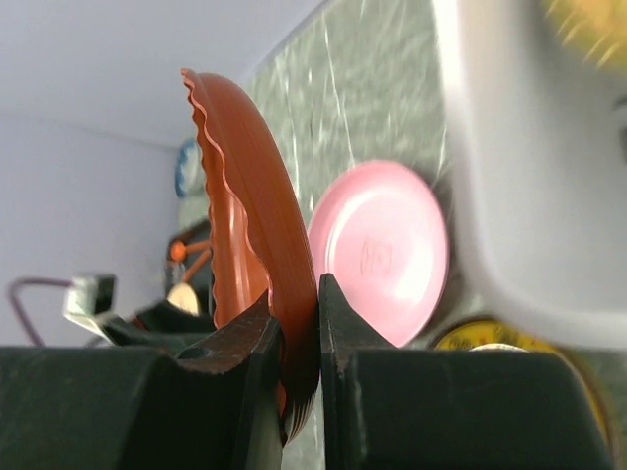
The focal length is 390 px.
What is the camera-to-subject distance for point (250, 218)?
0.335 feet

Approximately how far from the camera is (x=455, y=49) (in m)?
0.179

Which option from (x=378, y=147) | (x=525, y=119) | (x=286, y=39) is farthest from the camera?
(x=286, y=39)

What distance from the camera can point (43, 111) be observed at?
80.0 centimetres

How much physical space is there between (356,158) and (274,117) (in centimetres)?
22.4

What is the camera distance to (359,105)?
1.561 feet

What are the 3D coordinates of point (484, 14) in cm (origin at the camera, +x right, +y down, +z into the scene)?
(8.7, -11.3, 19.4)

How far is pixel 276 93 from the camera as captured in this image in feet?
2.087

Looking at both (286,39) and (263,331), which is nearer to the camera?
(263,331)

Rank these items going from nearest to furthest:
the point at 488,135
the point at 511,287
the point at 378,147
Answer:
the point at 511,287
the point at 488,135
the point at 378,147

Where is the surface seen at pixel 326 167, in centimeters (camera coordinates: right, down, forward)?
(1.8, -8.9, 51.2)

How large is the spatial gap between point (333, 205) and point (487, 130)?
29.8 cm

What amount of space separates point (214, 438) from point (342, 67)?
0.521 m

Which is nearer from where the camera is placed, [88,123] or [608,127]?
[608,127]

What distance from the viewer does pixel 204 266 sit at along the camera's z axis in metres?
0.773

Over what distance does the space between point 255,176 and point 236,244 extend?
0.091m

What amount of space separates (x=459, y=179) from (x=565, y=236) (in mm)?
72

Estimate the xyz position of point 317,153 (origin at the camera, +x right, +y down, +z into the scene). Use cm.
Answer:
(0.6, -11.1, 52.9)

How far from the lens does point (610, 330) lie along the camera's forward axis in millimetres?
121

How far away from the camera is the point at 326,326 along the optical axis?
0.092m

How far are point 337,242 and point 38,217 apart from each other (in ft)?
2.179

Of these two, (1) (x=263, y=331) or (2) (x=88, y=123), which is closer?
(1) (x=263, y=331)

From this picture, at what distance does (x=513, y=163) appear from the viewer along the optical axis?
0.182 meters
